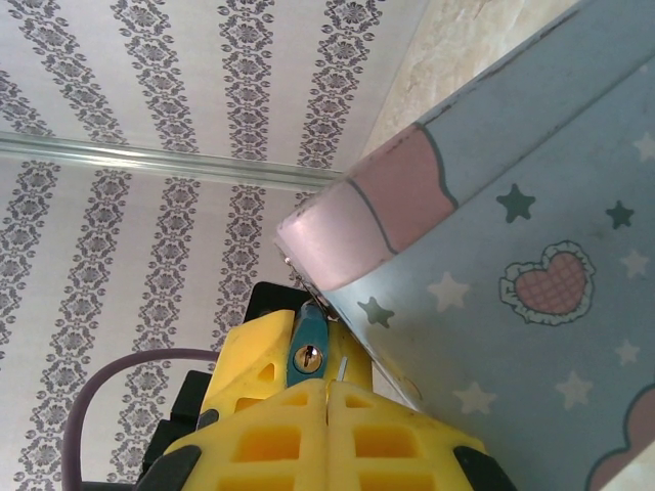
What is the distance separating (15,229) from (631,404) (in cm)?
92.0

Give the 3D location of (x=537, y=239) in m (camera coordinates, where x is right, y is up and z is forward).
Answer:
(0.038, 0.002, 0.073)

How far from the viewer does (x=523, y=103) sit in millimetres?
71

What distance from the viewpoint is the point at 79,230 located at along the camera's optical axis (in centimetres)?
75.6

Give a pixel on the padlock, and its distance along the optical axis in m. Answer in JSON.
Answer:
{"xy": [306, 355], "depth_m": 0.118}

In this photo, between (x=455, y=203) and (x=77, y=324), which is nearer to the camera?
(x=455, y=203)

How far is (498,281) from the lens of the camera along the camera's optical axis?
0.072m

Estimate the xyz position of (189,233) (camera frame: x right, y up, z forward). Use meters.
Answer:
(-0.271, 0.032, 0.792)

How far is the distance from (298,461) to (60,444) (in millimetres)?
777

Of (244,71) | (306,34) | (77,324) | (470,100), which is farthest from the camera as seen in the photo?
(77,324)

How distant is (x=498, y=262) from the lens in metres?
0.073

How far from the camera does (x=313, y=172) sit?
0.846m

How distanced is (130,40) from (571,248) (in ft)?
2.111

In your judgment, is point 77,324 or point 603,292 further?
point 77,324

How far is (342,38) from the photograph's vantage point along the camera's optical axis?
1.751 feet

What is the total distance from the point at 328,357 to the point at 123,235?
75.9cm

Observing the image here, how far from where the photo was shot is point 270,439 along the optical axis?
0.072 m

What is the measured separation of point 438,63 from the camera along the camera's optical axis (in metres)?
0.387
